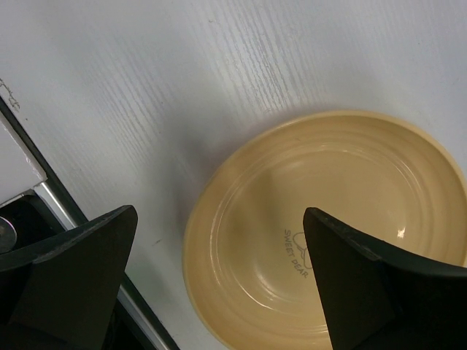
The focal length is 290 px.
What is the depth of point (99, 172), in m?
0.190
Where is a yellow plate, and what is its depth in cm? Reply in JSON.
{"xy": [365, 167], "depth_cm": 19.4}
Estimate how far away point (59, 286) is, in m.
0.083
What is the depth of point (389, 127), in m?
0.173
